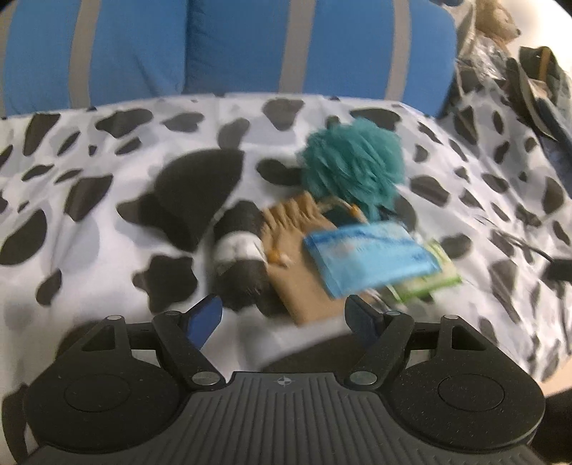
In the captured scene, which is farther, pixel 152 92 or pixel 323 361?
pixel 152 92

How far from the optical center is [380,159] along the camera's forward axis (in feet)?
0.80

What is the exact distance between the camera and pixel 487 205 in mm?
378

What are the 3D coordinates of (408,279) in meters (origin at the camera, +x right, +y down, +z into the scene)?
(0.117, 0.038, 0.230)

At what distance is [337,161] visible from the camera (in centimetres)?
24.6

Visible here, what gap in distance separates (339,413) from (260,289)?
6.06 inches

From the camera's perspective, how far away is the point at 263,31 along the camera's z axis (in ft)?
1.17

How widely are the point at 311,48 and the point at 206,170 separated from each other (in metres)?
0.33

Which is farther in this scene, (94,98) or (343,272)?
(94,98)

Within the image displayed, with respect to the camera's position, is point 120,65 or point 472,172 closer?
point 120,65

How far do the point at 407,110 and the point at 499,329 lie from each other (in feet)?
1.52

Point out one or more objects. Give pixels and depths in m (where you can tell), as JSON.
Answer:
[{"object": "blue wipes pack", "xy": [372, 258], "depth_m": 0.227}, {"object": "green pack", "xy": [429, 283], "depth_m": 0.231}, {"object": "teal mesh pouf", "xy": [352, 168]}, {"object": "white band", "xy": [240, 258]}, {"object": "tan drawstring pouch", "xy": [297, 258], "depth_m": 0.247}]

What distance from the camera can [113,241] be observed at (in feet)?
0.72

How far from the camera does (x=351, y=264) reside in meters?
0.22

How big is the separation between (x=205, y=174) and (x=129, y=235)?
9.8 centimetres

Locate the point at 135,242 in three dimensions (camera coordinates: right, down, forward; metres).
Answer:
(-0.144, 0.003, 0.230)

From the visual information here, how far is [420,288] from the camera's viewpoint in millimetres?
227

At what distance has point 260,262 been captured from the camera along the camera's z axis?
208 millimetres
